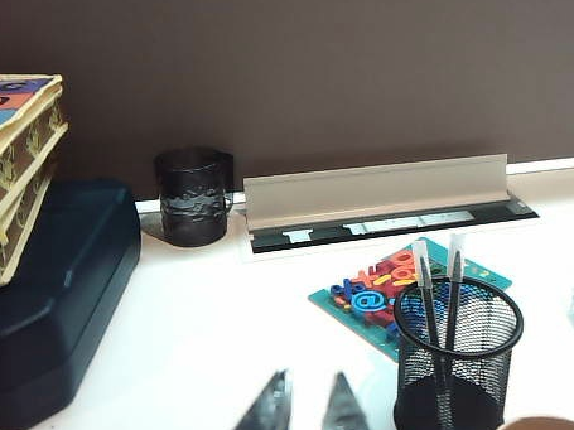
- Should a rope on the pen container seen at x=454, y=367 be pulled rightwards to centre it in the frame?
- no
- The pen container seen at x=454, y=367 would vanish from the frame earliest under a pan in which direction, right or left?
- left
